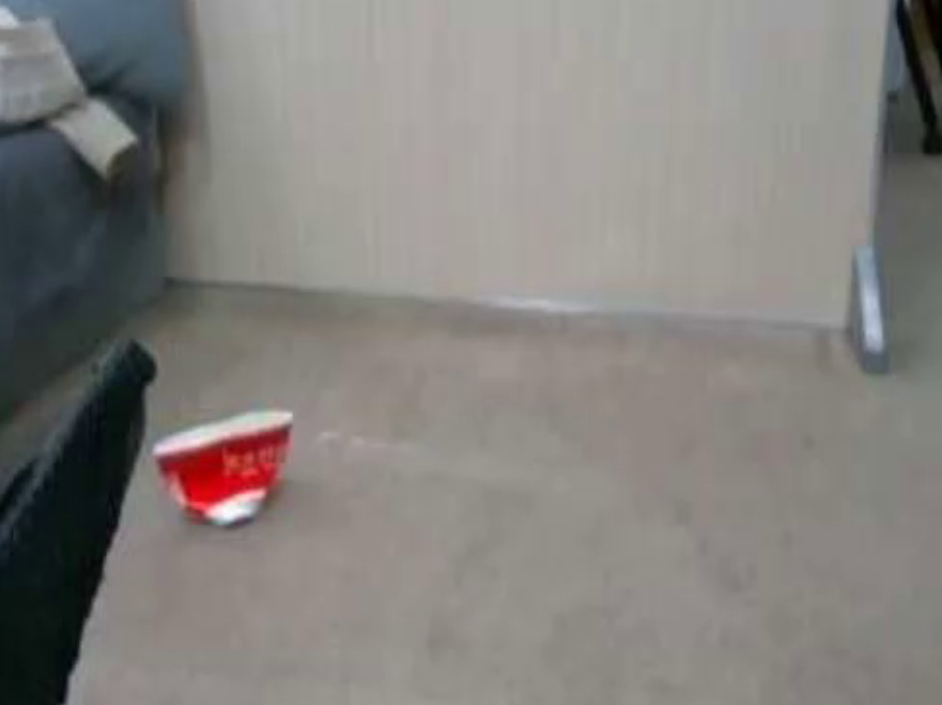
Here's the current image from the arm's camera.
Query: What length does the cup at (223, 463) have (centimeters)?
Result: Roughly 13.4 cm.
Query: I'd like the distance from the camera to the cup at (223, 463). Report lengths in centimeters.
Result: Roughly 107.6 cm.
